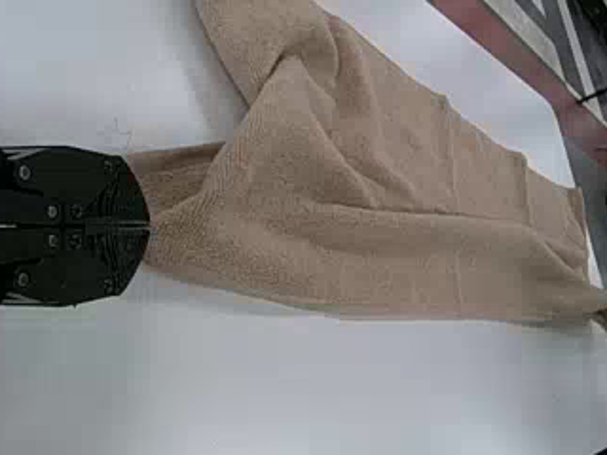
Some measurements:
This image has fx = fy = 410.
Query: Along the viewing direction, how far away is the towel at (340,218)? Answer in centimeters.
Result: 31.4 cm
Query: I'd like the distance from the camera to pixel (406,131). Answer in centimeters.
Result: 43.4 cm
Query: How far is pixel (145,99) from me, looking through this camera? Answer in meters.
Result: 0.247 m
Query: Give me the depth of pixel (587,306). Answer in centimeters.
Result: 57.6 cm
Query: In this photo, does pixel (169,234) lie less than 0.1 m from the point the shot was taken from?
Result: No
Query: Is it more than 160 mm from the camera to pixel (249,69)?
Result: Yes
